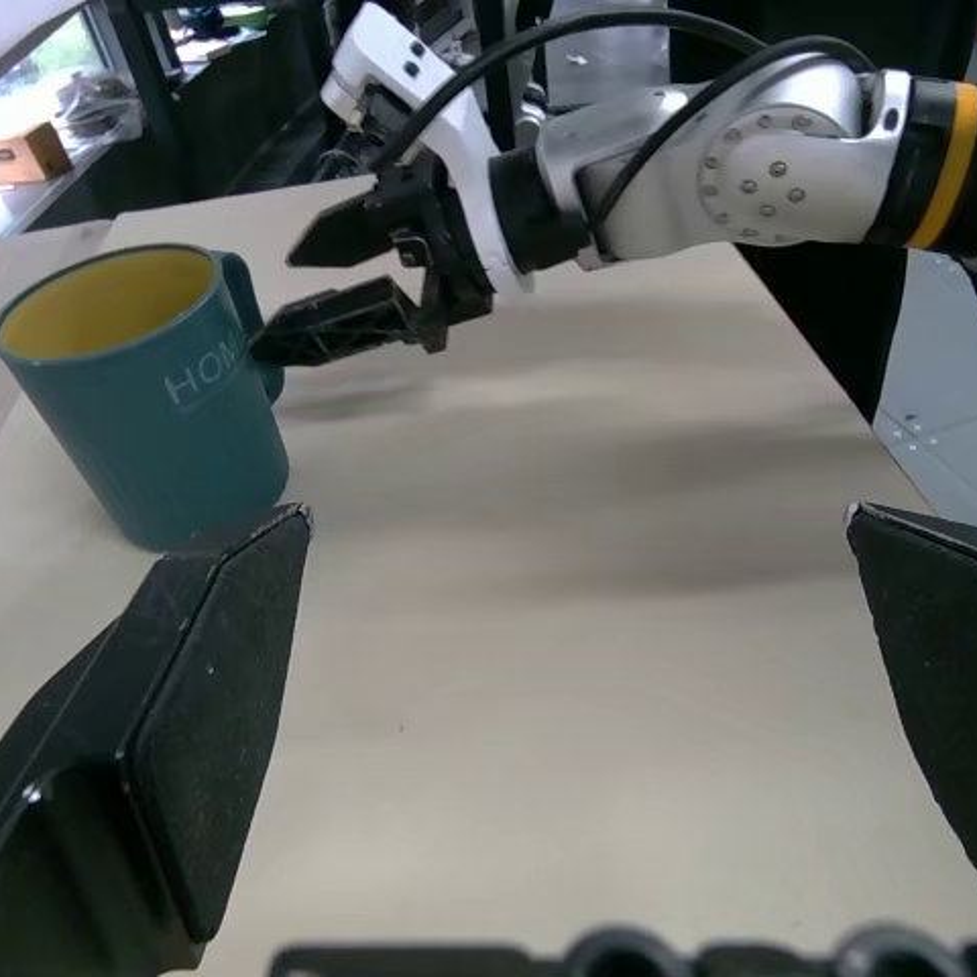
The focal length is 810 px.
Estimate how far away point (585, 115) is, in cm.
30.6
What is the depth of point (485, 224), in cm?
30.4
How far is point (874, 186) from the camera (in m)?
0.278
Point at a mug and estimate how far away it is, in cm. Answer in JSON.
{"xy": [149, 418], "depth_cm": 27.7}
